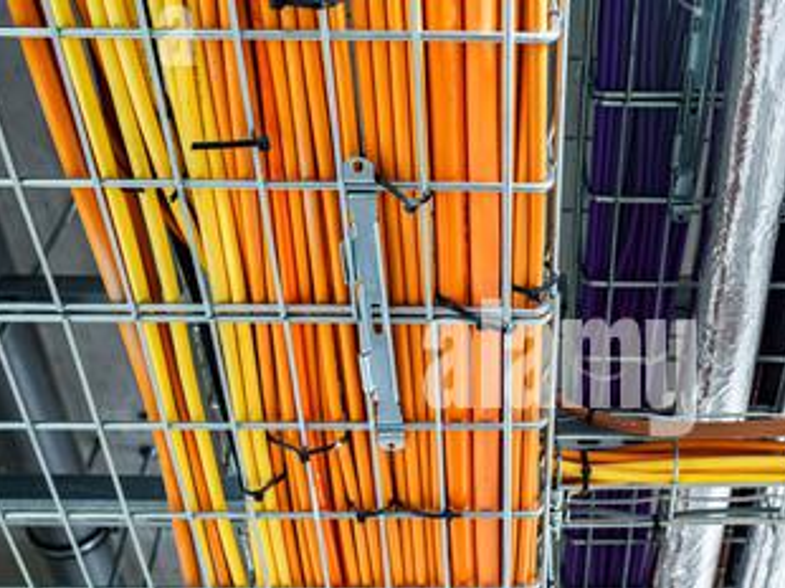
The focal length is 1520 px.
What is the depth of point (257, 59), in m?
0.956
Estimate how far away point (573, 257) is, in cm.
133.8
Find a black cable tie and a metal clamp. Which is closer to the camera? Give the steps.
Black cable tie: at (406, 510), depth ≈ 113.2 cm
Metal clamp: at (370, 300), depth ≈ 101.9 cm
Depths: 101.9 < 113.2
Closer to the camera: metal clamp
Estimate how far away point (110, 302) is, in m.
1.047
